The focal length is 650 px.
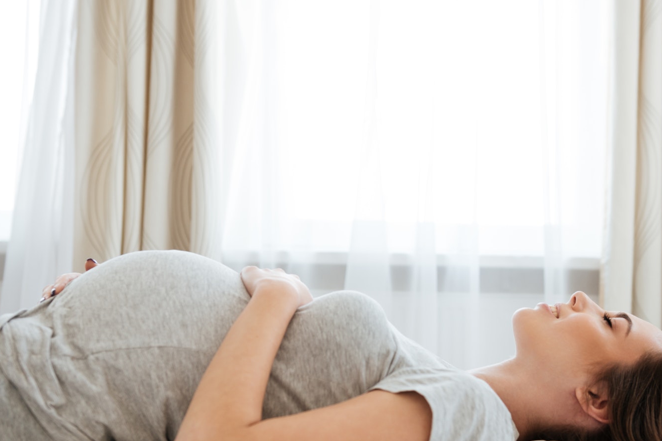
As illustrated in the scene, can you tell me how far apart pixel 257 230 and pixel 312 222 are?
198 mm

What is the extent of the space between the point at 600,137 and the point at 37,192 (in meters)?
1.99

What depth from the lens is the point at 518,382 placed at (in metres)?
1.00

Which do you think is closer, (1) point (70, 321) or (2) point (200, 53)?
(1) point (70, 321)

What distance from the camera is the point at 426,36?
2312mm

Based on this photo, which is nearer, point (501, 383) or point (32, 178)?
point (501, 383)

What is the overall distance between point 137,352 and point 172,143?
62.6 inches

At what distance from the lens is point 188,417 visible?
32.1 inches

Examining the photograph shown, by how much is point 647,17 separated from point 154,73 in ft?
5.71

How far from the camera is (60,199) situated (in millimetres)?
2327

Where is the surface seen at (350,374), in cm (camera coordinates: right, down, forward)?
(3, 22, 91)

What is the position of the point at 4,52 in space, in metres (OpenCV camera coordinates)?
(-1.14, -0.59, 2.42)

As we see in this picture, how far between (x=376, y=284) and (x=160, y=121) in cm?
94

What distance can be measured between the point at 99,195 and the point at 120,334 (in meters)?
1.54

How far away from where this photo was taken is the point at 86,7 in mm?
2357

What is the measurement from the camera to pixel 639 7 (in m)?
2.25

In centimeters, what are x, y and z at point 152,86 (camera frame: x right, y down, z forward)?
(-62, -46, 234)

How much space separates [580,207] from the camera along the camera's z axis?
232 cm

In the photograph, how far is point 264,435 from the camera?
31.2 inches

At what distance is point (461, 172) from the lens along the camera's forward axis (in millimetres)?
2271
